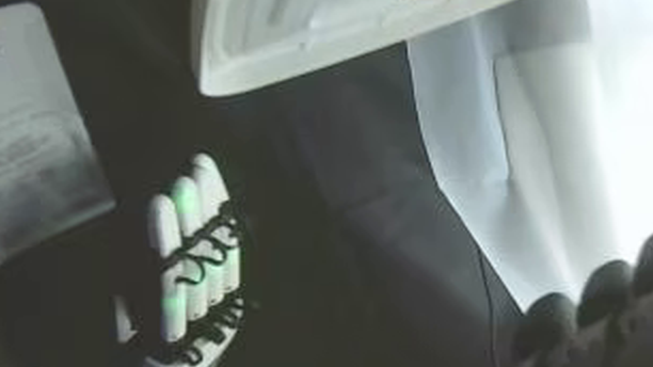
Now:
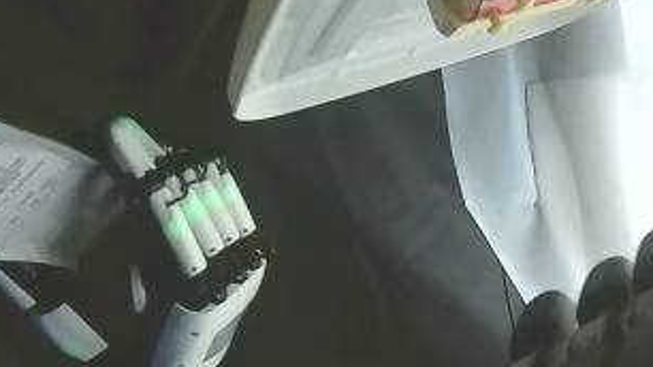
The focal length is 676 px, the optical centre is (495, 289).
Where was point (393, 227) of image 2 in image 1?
[369, 211]
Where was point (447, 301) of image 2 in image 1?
[426, 284]
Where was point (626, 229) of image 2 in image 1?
[604, 204]
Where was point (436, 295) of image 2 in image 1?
[415, 278]
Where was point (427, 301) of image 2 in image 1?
[406, 285]
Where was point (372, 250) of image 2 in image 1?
[348, 235]
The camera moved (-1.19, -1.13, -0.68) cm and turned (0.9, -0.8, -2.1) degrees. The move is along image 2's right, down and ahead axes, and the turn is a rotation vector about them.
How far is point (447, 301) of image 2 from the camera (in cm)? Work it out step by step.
In image 1: (426, 284)
Lens distortion: small
With the camera's turn undone = (426, 284) rotated by (-0.9, 0.8, 2.1) degrees = (436, 292)
Disparity in x = 436 − 447 = -11 px
Pixels from centre = 436 − 495 = -59 px
Depth = (focal length × move right − pixels from centre × move ahead) ÷ disparity = (676 × (-1.19) − (-59) × (-0.68)) ÷ (-11) = (-804.44 − 40.12) ÷ (-11) = -844.56 ÷ (-11) = 76.8 cm
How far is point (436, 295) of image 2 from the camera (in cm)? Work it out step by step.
In image 1: (415, 278)
Lens distortion: small
With the camera's turn undone = (415, 278) rotated by (-0.9, 0.8, 2.1) degrees = (425, 286)
Disparity in x = 425 − 436 = -11 px
Pixels from centre = 425 − 495 = -70 px
Depth = (focal length × move right − pixels from centre × move ahead) ÷ disparity = (676 × (-1.19) − (-70) × (-0.68)) ÷ (-11) = (-804.44 − 47.6) ÷ (-11) = -852.04 ÷ (-11) = 77.5 cm
